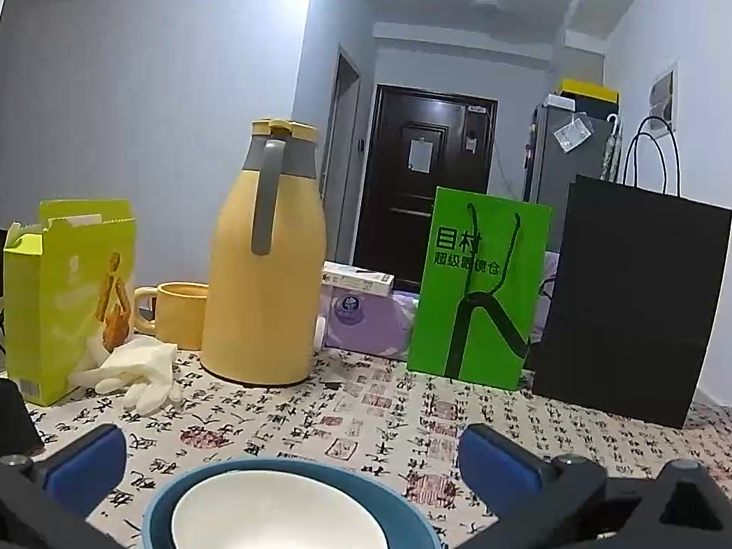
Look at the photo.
Query: i need the depth for the blue bowl
A: 277 millimetres
B: 155 millimetres
Result: A
Query: Could you tell me the width of the yellow thermos?
A: 82 millimetres
B: 240 millimetres
C: 140 millimetres
D: 48 millimetres
Result: C
Query: How long would the yellow thermos be if I held it up to a ruler?
A: 184 millimetres
B: 327 millimetres
Result: B
Query: Depth to the yellow thermos, please.
A: 615 millimetres
B: 1136 millimetres
C: 2099 millimetres
Result: A
